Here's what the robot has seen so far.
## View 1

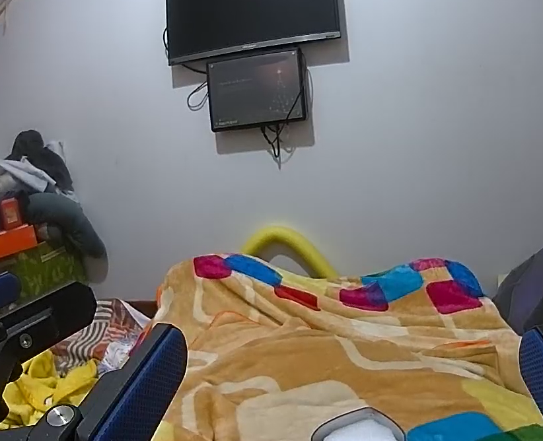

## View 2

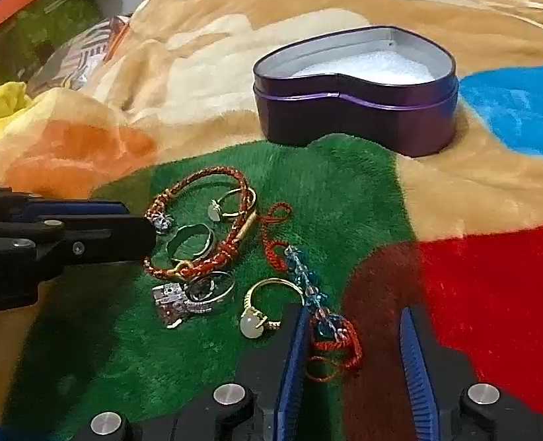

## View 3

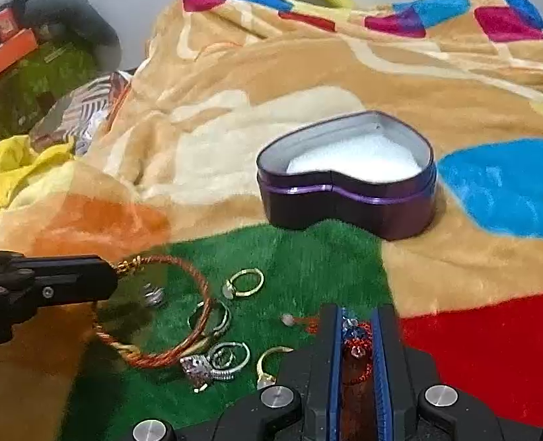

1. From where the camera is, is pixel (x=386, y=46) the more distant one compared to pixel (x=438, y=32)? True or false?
false
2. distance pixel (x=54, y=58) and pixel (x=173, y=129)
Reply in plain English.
In the real scene, pixel (x=54, y=58) and pixel (x=173, y=129) are separated by 5.0 ft, point to point.
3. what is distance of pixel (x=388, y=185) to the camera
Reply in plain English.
The camera's distance to pixel (x=388, y=185) comes out to 0.6 ft.
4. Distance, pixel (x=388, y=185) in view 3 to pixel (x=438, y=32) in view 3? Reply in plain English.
The distance from pixel (x=388, y=185) in view 3 to pixel (x=438, y=32) in view 3 is 1.9 ft.
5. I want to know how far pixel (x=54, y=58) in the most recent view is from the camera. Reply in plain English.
The depth at pixel (x=54, y=58) in the most recent view is 4.9 ft.
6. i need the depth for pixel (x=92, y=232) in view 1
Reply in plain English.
The depth at pixel (x=92, y=232) in view 1 is 6.1 ft.
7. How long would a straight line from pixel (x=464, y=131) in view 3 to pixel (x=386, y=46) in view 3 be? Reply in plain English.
Between pixel (x=464, y=131) in view 3 and pixel (x=386, y=46) in view 3, the distance is 0.6 ft.
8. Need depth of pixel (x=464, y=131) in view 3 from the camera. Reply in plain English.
Pixel (x=464, y=131) in view 3 is at a depth of 0.9 ft.
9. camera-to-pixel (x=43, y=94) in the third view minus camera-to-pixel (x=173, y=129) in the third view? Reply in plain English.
Pixel (x=43, y=94) in the third view is more remote from the camera than pixel (x=173, y=129) in the third view by 2.9 ft.
